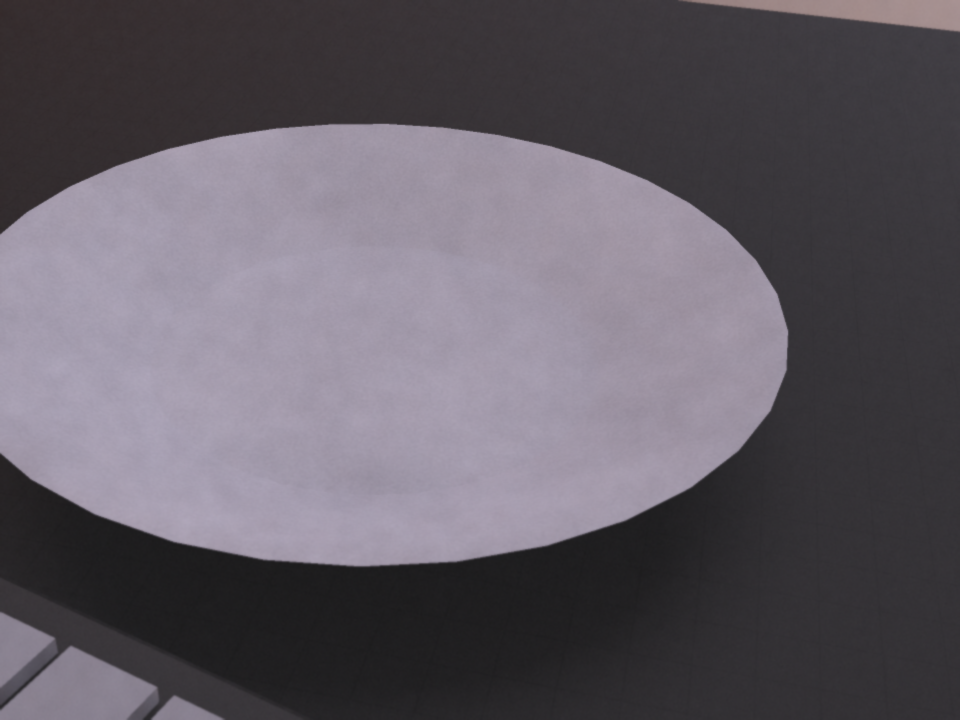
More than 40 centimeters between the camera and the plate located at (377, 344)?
no
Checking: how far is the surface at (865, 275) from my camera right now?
32.4 centimeters
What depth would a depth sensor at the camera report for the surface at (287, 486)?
23.6 centimeters
